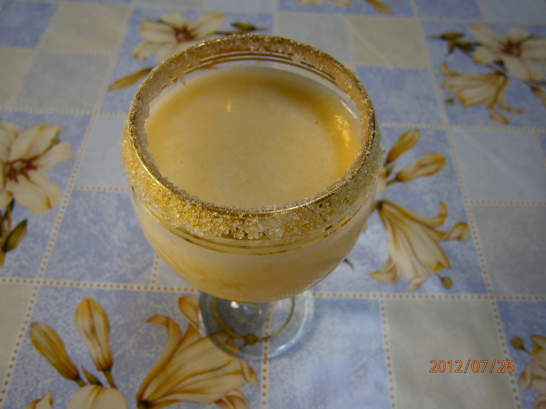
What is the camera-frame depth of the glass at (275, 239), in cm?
14.6
